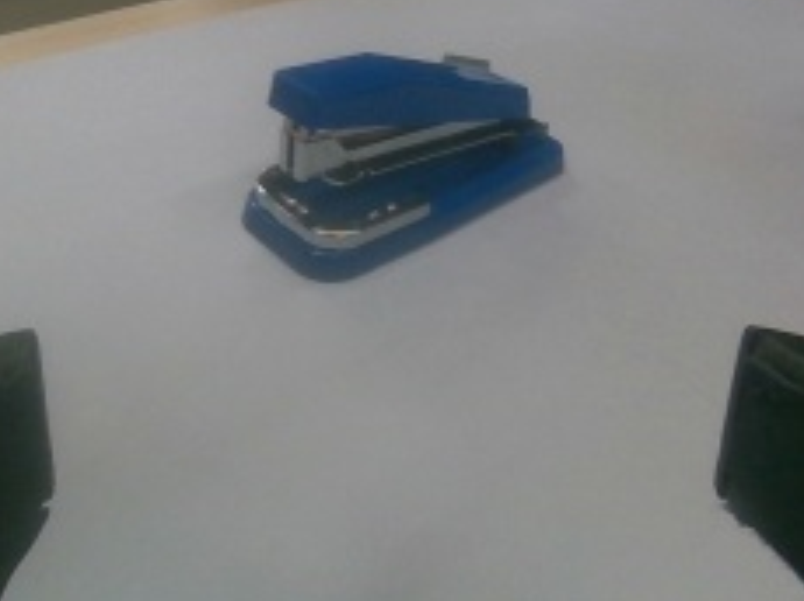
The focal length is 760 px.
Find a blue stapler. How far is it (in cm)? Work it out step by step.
Position in the image: (414, 145)
Edges: (245, 207), (510, 81)
Size in pixels = sqrt((510 - 245)^2 + (207 - 81)^2) = 293 px
Actual size: about 11.2 cm
Depth = focal length * actual size / size in pixels = 760 * 11.2 / 293 = 29.1 cm
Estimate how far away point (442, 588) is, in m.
0.18
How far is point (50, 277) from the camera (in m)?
0.26
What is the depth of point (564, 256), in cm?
27.5
